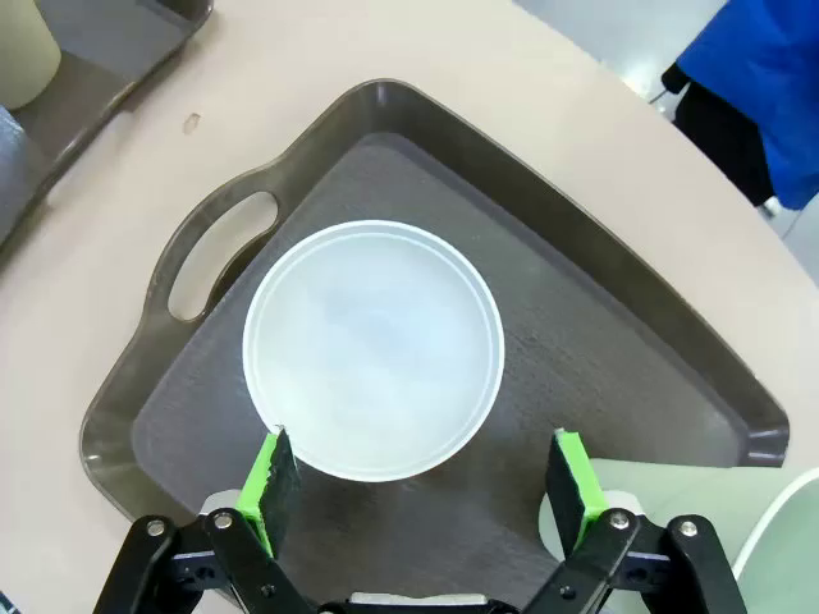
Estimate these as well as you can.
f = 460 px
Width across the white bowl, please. ~0.114m
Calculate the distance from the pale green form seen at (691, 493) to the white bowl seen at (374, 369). ~0.155m
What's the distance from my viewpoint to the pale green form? ~0.139m
